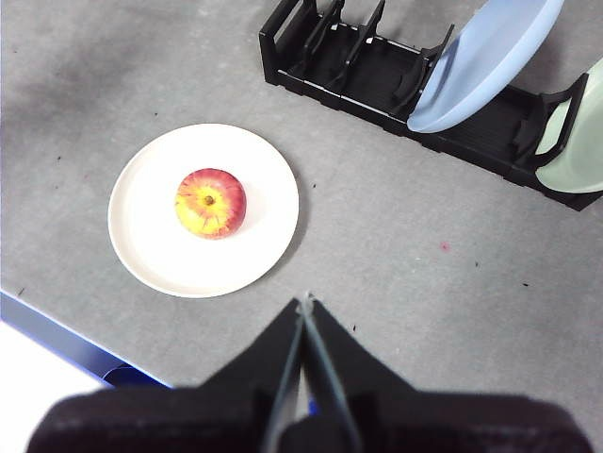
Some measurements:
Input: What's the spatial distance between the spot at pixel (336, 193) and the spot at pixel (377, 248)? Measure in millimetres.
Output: 78 mm
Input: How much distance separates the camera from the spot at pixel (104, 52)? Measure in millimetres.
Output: 553 mm
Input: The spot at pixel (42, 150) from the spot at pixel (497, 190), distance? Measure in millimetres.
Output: 532 mm
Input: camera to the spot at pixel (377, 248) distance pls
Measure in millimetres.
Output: 462 mm
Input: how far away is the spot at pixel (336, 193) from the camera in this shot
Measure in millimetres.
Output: 485 mm
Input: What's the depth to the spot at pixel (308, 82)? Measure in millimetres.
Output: 508 mm
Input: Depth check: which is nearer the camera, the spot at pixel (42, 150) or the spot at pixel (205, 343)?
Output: The spot at pixel (205, 343)
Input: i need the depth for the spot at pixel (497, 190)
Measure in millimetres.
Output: 487 mm
